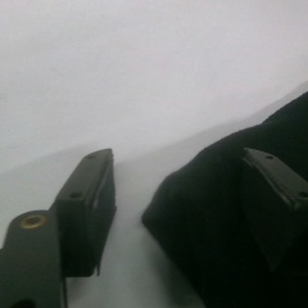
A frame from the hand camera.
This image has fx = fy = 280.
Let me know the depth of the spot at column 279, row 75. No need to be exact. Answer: 17 centimeters
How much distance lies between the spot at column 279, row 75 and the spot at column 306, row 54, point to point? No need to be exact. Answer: 4 centimeters
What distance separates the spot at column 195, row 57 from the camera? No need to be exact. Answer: 16 centimeters
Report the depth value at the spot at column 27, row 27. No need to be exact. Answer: 13 centimeters
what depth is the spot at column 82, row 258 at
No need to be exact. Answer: 7 centimeters
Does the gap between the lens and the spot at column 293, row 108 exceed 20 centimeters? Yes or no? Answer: no
